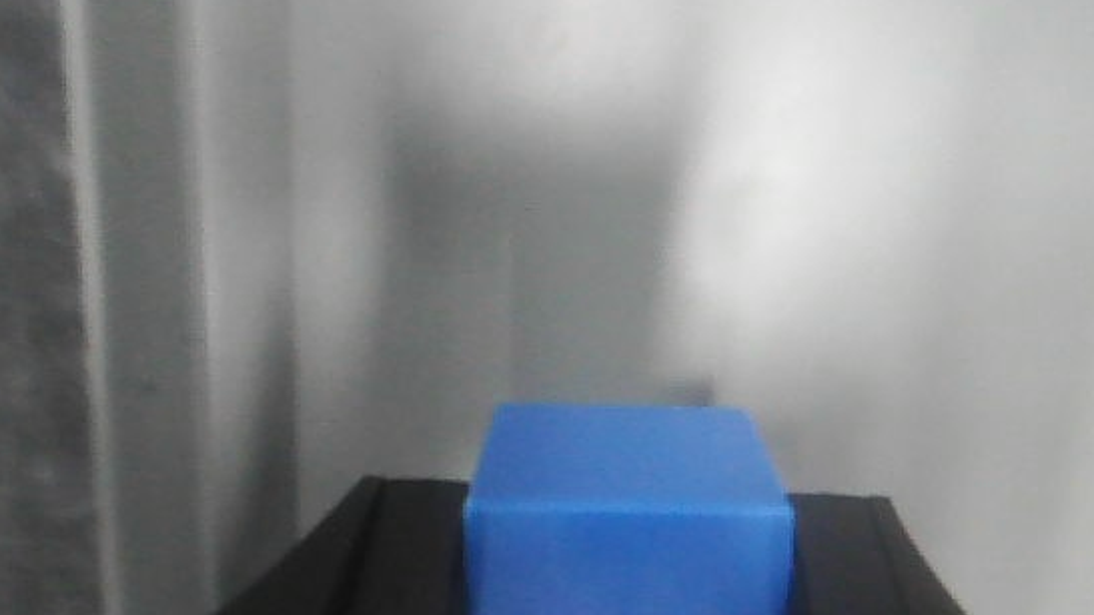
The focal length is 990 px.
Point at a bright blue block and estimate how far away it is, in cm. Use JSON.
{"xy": [628, 529], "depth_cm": 10.1}
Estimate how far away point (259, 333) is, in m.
0.146
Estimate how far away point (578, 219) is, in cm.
14.5
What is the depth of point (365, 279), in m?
0.145
